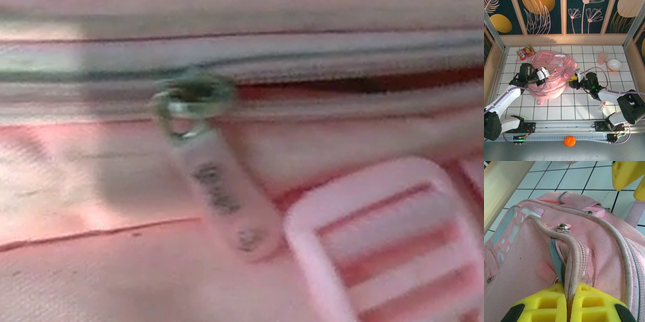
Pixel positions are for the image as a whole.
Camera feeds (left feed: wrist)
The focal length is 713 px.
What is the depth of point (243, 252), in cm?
13.6
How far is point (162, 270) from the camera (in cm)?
13.7
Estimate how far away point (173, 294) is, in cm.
13.5
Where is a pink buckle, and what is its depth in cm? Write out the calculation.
Position in the image: (394, 265)
Endpoints: (313, 307), (483, 238)
Size in the image = sqrt((483 - 313)^2 + (307 - 238)^2) = 183 px
Physical size ≈ 3.5 cm
Distance from the camera = focal length * physical size / size in the image = 713 * 3.5 / 183 = 13.6 cm
